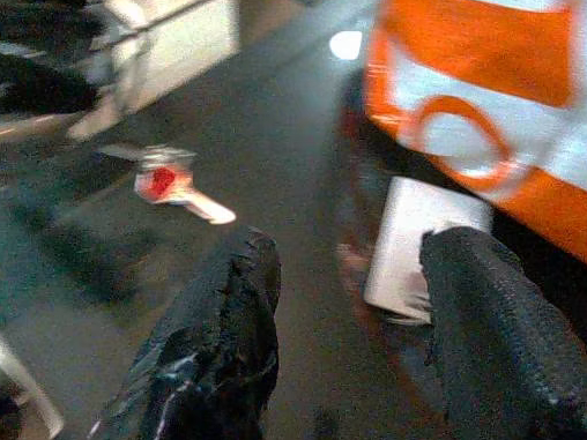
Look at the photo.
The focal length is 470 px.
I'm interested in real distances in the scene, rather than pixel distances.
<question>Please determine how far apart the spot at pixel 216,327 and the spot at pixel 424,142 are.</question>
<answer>21.1 centimetres.</answer>
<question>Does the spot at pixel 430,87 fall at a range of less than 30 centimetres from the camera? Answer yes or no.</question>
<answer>Yes.</answer>
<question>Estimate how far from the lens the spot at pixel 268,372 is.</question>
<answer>7.3 centimetres.</answer>
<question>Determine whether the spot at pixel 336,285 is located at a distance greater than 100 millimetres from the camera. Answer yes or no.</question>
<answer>Yes.</answer>
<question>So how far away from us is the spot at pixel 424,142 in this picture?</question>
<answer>25.2 centimetres.</answer>
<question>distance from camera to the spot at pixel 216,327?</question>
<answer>6.7 centimetres.</answer>
